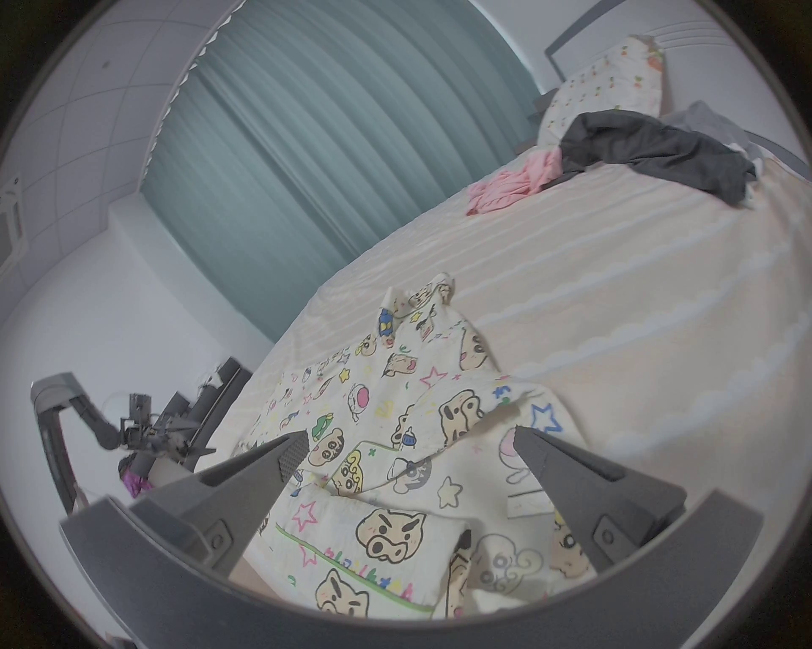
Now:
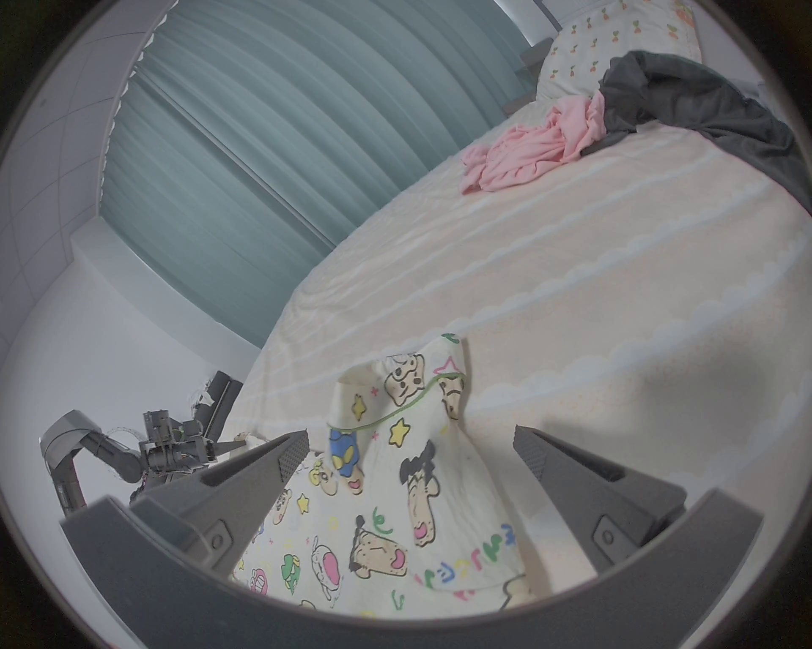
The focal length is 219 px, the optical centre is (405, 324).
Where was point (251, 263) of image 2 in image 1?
[280, 260]
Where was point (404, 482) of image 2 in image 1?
[418, 331]
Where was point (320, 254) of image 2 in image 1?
[344, 260]
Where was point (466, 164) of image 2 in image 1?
[471, 195]
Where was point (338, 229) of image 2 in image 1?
[362, 239]
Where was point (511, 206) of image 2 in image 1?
[491, 221]
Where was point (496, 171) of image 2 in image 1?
[486, 200]
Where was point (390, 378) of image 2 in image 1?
[412, 299]
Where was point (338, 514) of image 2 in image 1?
[375, 364]
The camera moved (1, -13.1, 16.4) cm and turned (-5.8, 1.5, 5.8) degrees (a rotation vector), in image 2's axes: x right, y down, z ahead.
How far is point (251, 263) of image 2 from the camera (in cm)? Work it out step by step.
Match in image 1: (280, 260)
Lens distortion: too large to triangulate
Estimated depth ≈ 143.9 cm
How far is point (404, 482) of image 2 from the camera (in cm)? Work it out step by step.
Match in image 1: (418, 331)
Lens distortion: too large to triangulate
Estimated depth ≈ 13.1 cm
